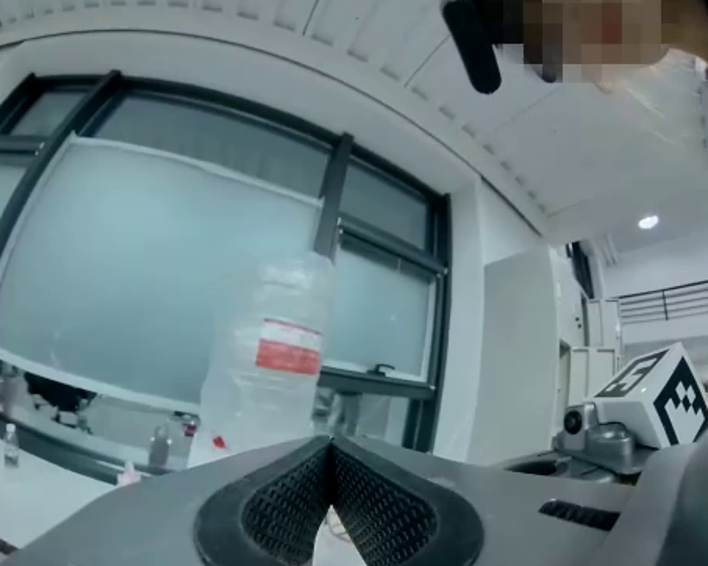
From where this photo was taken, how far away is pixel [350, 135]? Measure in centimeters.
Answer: 148.2
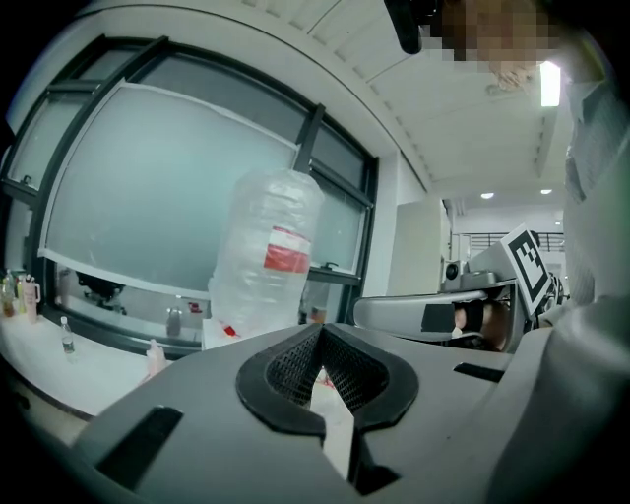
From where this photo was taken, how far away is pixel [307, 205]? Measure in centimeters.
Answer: 38.1
